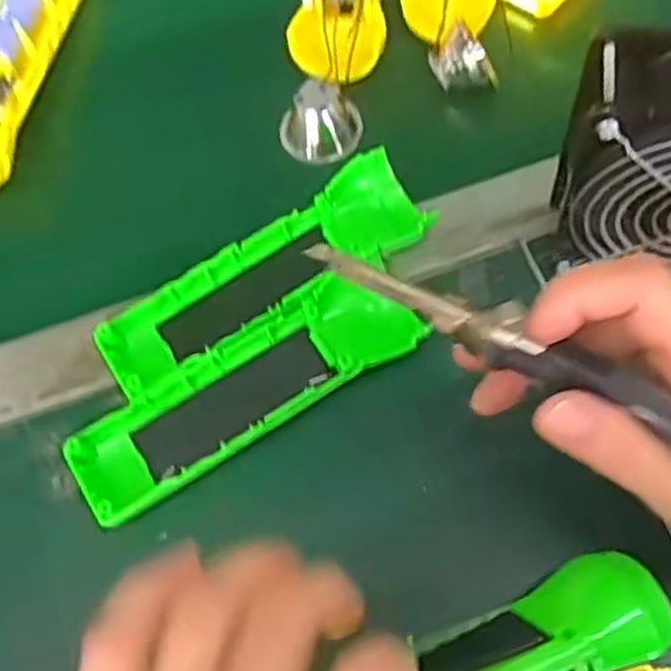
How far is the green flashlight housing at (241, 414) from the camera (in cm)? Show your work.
Opposite edges: (79, 490), (392, 302)
Real size ≈ 16.2 cm
Size in the image = √((392 − 79)² + (490 − 302)²) = 365 px
Focal length ≈ 790 px
Distance = focal length × real size ÷ size in the image = 790 × 16.2 ÷ 365 = 35.1 cm
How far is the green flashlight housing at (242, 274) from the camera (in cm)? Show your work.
Opposite edges: (101, 356), (404, 189)
Real size ≈ 16.2 cm
Size in the image = √((404 − 101)² + (356 − 189)²) = 346 px
Distance = focal length × real size ÷ size in the image = 790 × 16.2 ÷ 346 = 37.0 cm
